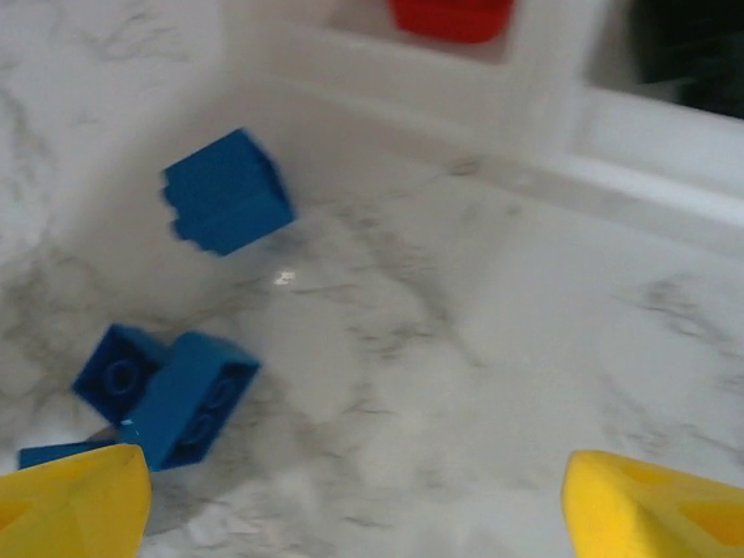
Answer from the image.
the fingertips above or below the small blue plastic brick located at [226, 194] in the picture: below
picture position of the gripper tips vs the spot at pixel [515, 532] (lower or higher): higher
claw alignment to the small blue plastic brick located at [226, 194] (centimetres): left: 5.0; up: 1.9
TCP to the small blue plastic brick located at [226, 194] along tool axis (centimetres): 12.1
